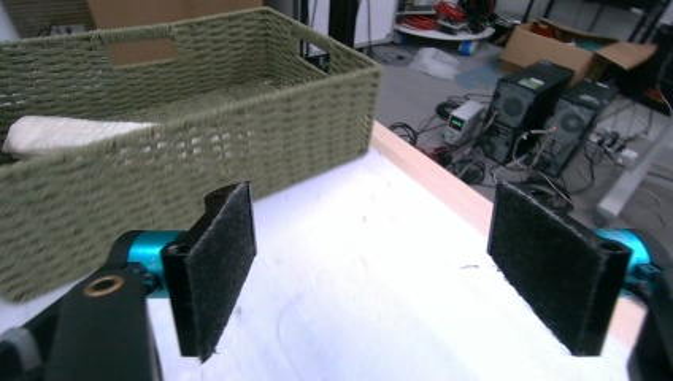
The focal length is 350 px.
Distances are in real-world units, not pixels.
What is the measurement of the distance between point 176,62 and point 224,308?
493 mm

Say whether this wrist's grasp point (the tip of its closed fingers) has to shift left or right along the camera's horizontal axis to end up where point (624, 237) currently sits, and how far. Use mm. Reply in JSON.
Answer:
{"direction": "right", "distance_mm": 53}

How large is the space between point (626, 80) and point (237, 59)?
2518 mm

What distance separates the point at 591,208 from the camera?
1393 mm

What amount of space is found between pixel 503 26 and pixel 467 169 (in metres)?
1.757

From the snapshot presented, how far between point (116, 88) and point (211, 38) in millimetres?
144

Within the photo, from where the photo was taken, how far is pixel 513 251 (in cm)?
9.3

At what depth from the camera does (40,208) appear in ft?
0.786

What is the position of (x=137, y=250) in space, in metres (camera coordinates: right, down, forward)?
(-0.042, 0.013, 0.072)

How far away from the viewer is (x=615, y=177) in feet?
5.106

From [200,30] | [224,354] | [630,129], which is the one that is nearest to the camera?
[224,354]

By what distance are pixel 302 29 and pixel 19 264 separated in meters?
0.389

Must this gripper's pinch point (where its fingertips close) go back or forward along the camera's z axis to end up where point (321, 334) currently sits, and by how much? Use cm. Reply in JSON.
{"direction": "forward", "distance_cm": 15.9}

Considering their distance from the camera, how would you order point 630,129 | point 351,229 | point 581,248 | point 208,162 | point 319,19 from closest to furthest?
point 581,248 → point 208,162 → point 351,229 → point 319,19 → point 630,129

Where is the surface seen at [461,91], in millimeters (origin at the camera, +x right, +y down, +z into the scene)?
(772, -610, 2129)

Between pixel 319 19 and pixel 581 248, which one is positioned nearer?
pixel 581 248

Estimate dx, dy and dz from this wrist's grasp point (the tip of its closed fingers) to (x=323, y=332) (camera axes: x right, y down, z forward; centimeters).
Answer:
(-1.9, 10.6, 16.0)

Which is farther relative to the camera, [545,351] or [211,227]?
[545,351]

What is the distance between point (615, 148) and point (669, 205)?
36.7 cm

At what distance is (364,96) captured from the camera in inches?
15.08

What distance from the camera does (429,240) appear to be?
1.154 ft

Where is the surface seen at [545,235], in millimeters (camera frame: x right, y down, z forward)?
(48, 11, 79)

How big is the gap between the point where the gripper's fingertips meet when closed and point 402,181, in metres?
0.314

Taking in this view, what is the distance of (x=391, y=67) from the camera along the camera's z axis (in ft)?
7.632

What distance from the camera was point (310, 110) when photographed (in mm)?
347

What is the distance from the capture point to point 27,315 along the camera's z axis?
0.266 m
